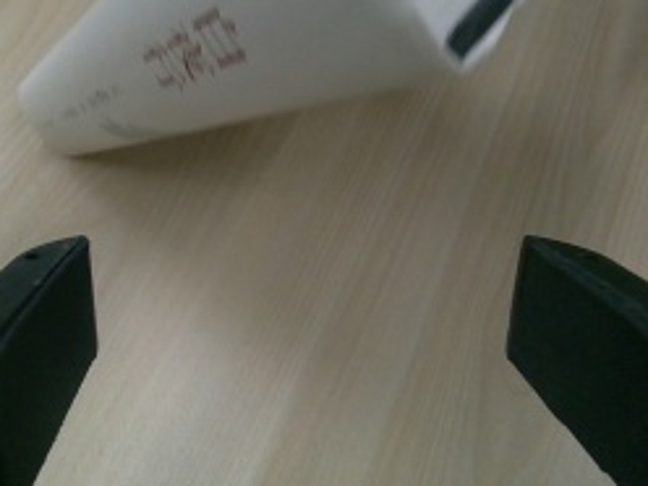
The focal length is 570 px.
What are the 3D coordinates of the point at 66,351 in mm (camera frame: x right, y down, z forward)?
(-40, 17, 83)

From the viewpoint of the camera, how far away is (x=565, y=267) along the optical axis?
8.3cm

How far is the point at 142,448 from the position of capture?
0.611 ft

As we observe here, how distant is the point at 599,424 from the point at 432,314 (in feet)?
0.47

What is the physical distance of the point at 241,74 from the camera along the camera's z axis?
0.486 feet

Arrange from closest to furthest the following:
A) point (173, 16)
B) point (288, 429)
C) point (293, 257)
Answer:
point (173, 16) < point (288, 429) < point (293, 257)

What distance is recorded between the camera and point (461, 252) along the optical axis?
0.23 meters

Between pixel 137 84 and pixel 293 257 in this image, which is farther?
pixel 293 257

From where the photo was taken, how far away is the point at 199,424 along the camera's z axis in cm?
19.2

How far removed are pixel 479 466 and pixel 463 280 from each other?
0.221ft

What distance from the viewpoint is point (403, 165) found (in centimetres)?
25.3

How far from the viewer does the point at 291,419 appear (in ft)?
0.64

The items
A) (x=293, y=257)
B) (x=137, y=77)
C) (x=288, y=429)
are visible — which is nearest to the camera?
(x=137, y=77)

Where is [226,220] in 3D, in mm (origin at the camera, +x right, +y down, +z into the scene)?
(-41, -9, 233)

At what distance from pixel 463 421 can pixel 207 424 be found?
87 millimetres

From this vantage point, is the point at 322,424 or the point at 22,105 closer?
the point at 322,424

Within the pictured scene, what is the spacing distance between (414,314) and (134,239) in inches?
4.50

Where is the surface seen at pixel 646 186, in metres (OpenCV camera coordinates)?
(0.133, -0.024, 0.257)

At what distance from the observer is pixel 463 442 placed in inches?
7.79

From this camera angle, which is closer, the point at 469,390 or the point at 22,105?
the point at 469,390

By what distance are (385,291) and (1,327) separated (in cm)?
16.9

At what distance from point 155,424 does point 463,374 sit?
0.359ft

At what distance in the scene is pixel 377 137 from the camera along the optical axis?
0.26m
